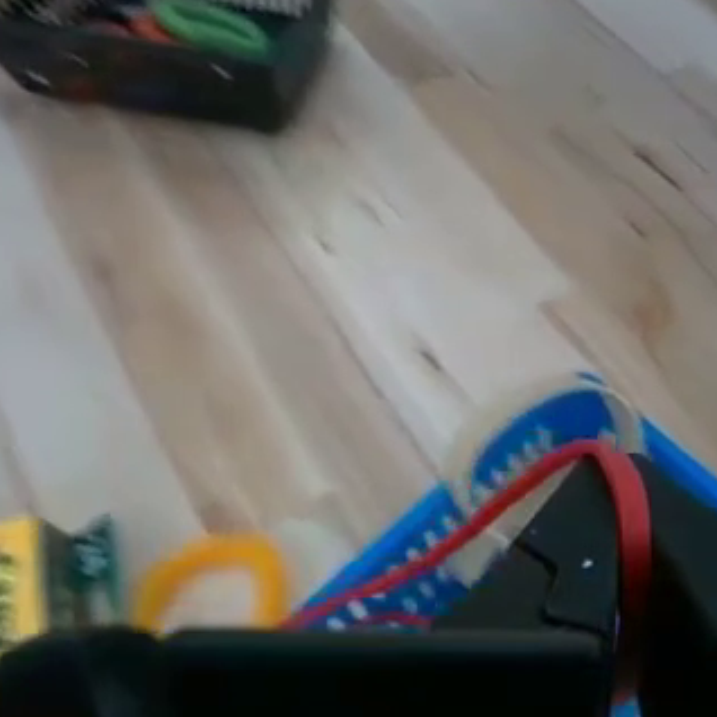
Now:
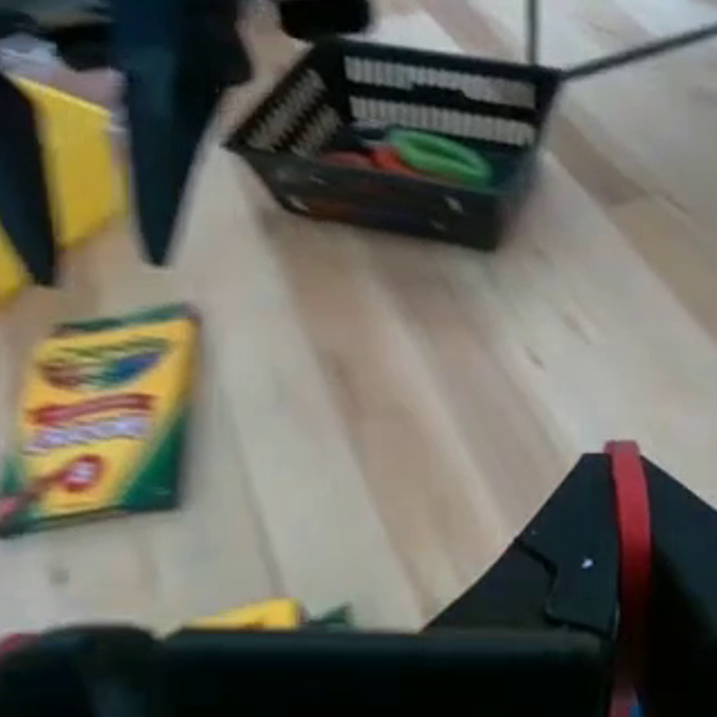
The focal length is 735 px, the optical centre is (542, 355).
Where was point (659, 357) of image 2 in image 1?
[460, 240]
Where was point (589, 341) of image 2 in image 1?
[386, 226]
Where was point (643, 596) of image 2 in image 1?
on the gripper
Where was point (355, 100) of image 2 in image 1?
out of view
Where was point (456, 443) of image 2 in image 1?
[238, 340]
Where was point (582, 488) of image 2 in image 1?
on the gripper
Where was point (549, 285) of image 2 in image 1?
[342, 168]
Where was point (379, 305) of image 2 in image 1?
[147, 196]
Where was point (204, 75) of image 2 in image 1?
out of view
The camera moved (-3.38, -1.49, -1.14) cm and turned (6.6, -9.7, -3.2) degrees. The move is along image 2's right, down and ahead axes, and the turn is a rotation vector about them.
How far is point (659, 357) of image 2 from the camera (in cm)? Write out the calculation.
Match in image 1: (460, 240)
Lens distortion: small
Without the rotation = (460, 240) rotated by (-6.6, 9.7, 3.2) degrees = (589, 325)
Parallax in x = 589 - 659 = -70 px
Pixels from centre = 589 - 542 = 47 px
Depth = (focal length * move right - pixels from centre * move ahead) / parallax = (735 * (-3.38) - 47 * (-1.14)) / (-70) = (-2484.3 - (-53.58)) / (-70) = -2430.72 / (-70) = 34.7 cm
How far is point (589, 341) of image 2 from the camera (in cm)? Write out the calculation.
Match in image 1: (386, 226)
Lens distortion: small
Without the rotation = (386, 226) rotated by (-6.6, 9.7, 3.2) degrees = (519, 309)
Parallax in x = 519 - 589 = -70 px
Pixels from centre = 519 - 542 = -23 px
Depth = (focal length * move right - pixels from centre * move ahead) / parallax = (735 * (-3.38) - (-23) * (-1.14)) / (-70) = (-2484.3 - 26.22) / (-70) = -2510.52 / (-70) = 35.9 cm
